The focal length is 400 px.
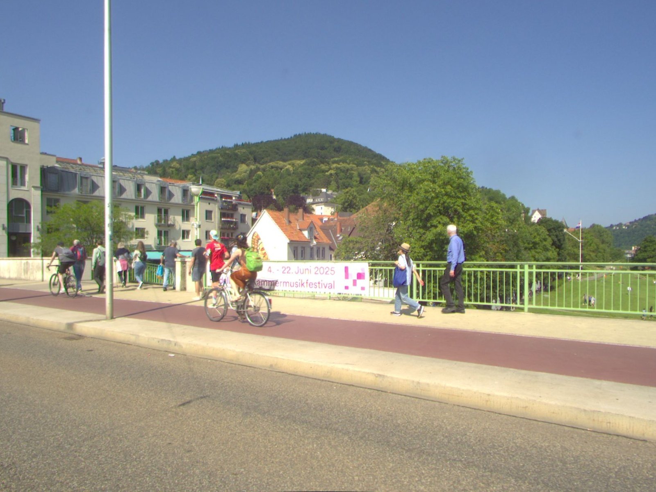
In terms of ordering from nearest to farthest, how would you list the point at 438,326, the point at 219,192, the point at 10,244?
1. the point at 438,326
2. the point at 10,244
3. the point at 219,192

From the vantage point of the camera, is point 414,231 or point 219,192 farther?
point 219,192

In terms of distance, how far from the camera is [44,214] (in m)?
42.2

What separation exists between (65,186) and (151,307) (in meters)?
42.6

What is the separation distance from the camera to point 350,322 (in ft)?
25.2

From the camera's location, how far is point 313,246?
57.1 meters

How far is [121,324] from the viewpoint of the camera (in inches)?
305

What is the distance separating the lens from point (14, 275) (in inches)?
804

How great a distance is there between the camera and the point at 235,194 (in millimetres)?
63309

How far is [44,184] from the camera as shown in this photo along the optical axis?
42.3 metres

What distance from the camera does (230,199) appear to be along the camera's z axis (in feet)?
194

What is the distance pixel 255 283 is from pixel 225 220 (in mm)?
59919

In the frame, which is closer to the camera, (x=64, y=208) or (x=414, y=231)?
(x=414, y=231)

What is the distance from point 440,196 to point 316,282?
1997cm

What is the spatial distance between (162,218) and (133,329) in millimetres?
48465

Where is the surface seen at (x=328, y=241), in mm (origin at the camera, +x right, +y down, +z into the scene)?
(68, -629, 61366)

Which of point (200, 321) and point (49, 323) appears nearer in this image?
point (200, 321)

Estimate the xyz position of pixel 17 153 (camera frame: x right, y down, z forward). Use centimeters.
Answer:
(-3053, -873, 3934)

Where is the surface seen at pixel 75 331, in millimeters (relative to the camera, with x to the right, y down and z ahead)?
(-5047, 1647, 7942)

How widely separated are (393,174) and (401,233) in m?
6.62

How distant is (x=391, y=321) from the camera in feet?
25.7

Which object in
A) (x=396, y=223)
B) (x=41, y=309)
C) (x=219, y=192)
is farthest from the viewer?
(x=219, y=192)

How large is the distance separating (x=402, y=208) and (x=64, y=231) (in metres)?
29.9
